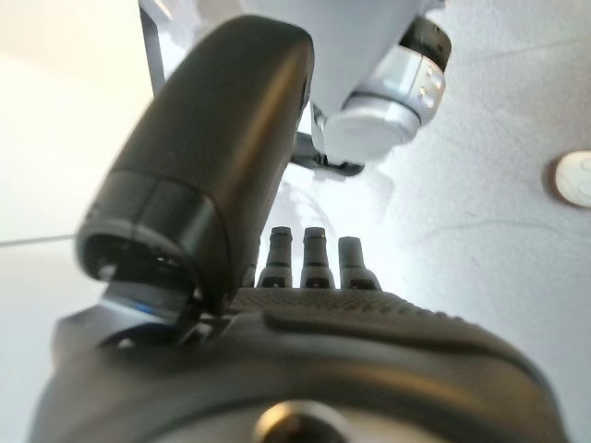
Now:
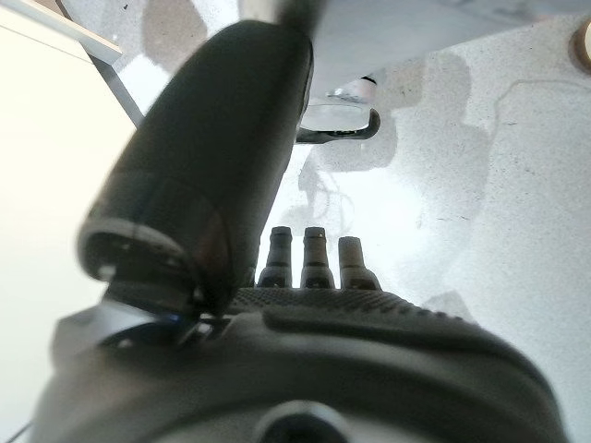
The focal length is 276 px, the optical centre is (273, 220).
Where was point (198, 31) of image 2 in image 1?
hidden
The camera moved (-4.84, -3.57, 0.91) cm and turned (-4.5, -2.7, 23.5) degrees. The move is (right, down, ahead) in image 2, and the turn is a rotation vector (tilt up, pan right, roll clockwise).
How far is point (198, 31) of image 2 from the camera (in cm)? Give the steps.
In image 1: hidden, so can't triangulate
Depth ≈ 73.2 cm
